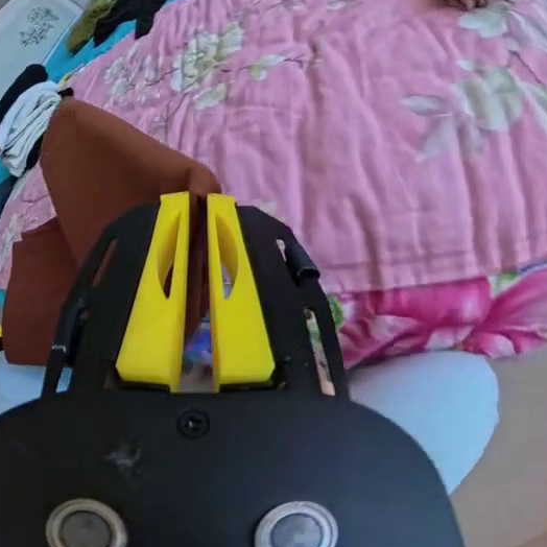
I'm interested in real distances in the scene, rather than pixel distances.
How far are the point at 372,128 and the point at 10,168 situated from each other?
113.7 centimetres

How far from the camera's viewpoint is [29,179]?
2.302ft

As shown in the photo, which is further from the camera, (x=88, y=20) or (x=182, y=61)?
(x=88, y=20)

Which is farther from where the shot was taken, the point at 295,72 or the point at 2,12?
the point at 2,12

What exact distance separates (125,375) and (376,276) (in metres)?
0.26

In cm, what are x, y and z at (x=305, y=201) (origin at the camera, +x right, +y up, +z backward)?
(3.7, 7.8, -32.6)

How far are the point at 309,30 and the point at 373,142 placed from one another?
27.0 cm

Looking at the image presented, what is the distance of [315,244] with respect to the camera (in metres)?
0.32

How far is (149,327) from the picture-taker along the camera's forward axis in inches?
2.70

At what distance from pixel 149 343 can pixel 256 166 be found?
335mm

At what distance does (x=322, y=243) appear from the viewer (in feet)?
1.02

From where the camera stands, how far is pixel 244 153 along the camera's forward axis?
1.224 ft

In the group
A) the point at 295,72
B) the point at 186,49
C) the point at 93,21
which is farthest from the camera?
the point at 93,21

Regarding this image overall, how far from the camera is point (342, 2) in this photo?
14.38 inches

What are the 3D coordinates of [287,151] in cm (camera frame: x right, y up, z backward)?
(2.2, 14.9, -34.7)

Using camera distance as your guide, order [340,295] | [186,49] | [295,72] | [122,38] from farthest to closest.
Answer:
[122,38] → [186,49] → [295,72] → [340,295]

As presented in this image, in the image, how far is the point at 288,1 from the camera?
0.41 metres

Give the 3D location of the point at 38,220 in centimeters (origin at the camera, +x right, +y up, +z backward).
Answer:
(-60.8, 10.7, -58.8)

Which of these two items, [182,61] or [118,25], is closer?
[182,61]

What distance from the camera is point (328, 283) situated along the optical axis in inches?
12.04

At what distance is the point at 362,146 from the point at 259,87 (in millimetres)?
199

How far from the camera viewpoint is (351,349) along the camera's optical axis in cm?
29.7

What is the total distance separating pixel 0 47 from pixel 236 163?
2031 millimetres
